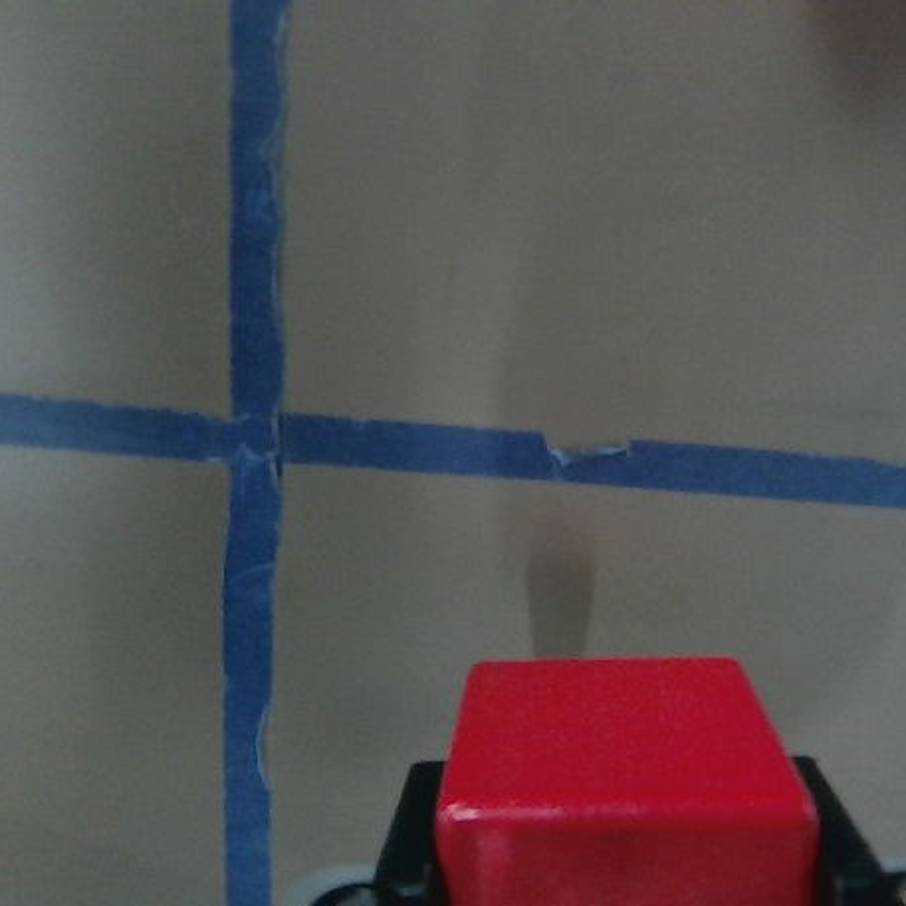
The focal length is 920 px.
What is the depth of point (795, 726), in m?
0.196
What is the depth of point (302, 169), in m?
0.159
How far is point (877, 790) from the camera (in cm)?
20.2
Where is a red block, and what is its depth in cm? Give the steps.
Position in the image: (625, 807)
Edge pixels: (439, 804), (811, 804)
Apparent size = 811 - 439 = 372 px
Real size ~ 5.3 cm
Depth = focal length * real size / apparent size = 920 * 5.3 / 372 = 13.1 cm
